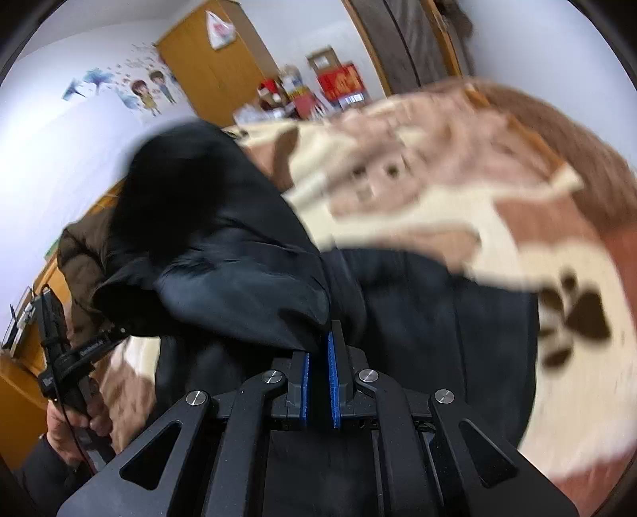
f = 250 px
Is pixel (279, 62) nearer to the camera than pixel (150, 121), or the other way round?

pixel (150, 121)

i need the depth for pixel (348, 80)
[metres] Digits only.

1.87

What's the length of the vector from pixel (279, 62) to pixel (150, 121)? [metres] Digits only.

1.43

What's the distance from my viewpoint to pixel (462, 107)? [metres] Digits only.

0.50

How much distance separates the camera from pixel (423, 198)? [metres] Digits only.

0.38

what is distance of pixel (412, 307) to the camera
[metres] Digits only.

0.23

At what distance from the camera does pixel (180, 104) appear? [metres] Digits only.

1.71

